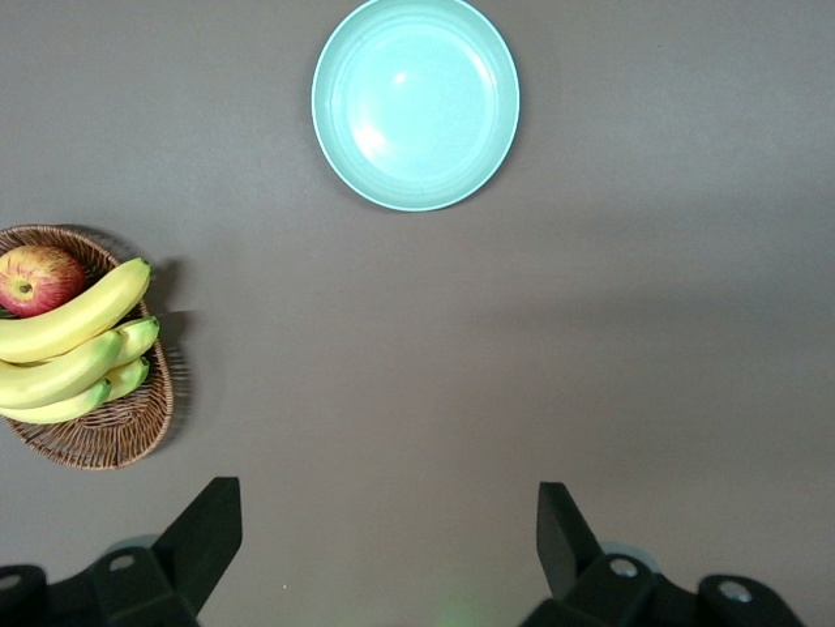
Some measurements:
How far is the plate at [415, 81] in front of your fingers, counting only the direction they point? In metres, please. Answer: about 0.355 m
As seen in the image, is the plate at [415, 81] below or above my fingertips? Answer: above
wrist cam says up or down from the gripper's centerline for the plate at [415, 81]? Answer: up
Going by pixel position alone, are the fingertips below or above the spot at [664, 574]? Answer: above
